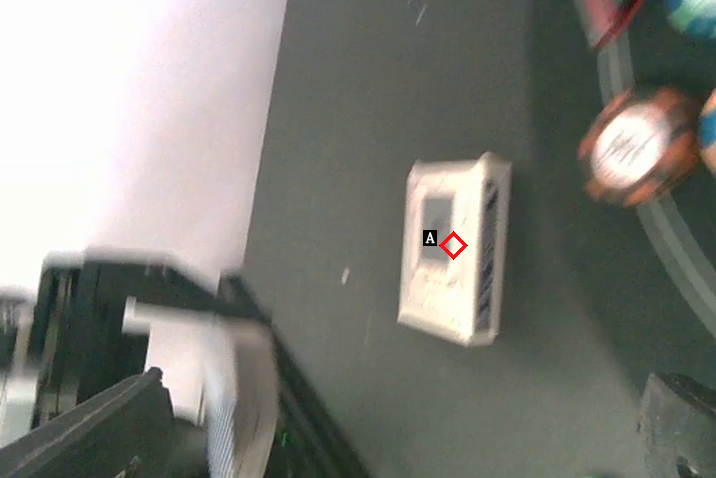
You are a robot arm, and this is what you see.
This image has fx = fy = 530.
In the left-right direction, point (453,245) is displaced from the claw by 3 centimeters right.
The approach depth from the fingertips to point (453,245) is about 17 centimeters.
